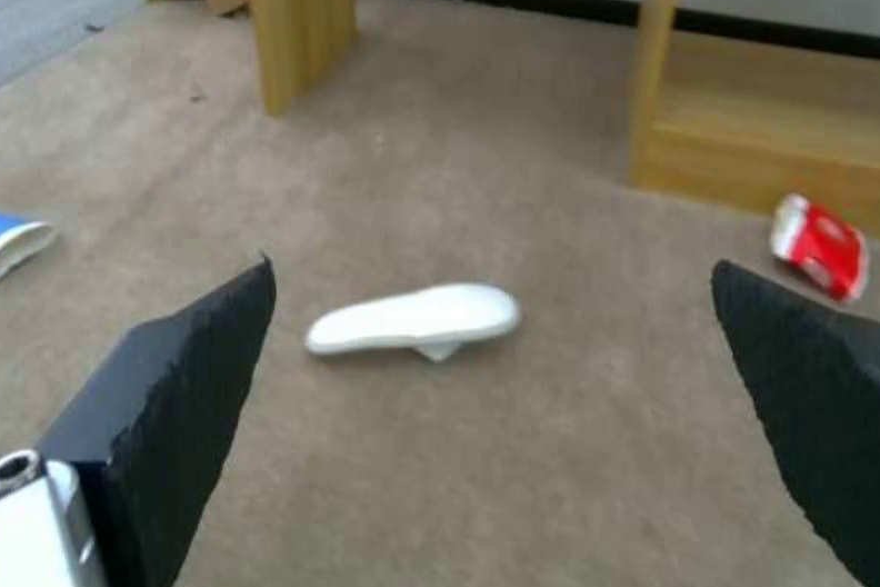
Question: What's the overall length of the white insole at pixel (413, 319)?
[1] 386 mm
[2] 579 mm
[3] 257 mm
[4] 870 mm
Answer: 3

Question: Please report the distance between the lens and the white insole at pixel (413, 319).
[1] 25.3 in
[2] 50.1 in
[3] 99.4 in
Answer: 1

